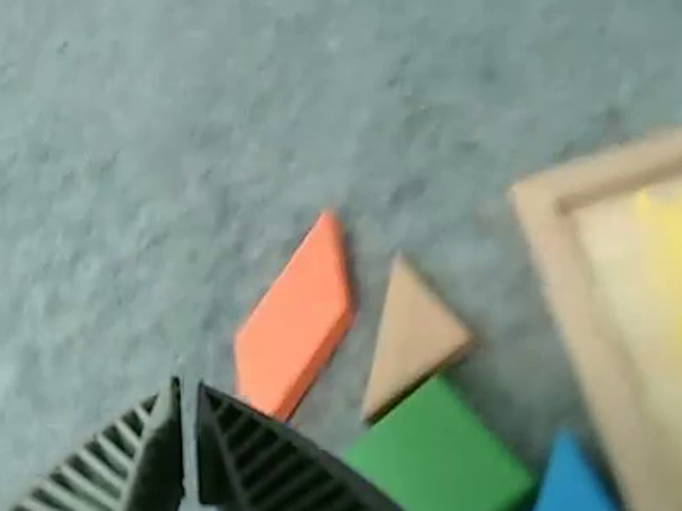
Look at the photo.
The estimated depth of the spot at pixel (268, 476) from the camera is four inches.
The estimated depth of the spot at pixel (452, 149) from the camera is ten inches.
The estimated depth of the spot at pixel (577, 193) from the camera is nine inches.
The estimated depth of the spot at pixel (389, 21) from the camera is eleven inches.
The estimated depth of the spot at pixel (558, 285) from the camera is eight inches.
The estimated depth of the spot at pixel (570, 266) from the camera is nine inches.
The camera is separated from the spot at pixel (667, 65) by nine inches.
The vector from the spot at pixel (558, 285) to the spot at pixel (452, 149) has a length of two inches.
